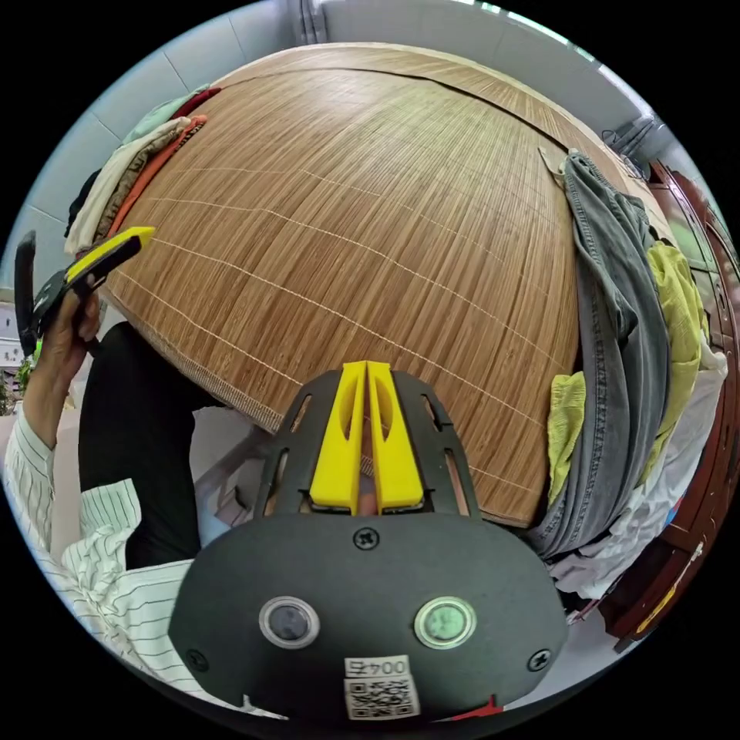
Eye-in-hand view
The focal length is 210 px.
**how far away is the spot at pixel 317,460 from the camera in this shot
Report lengths in mm. Tell me briefly.**
Estimated at 69 mm.

**Distance between the spot at pixel 337,445 and the spot at pixel 549,463 please
Report lengths in mm. Tell me briefly.**
approx 249 mm

**how far apart the spot at pixel 416,348 and the spot at pixel 383,258
Report lengths in mm. Tell me briefly.**
About 86 mm, straight-line.

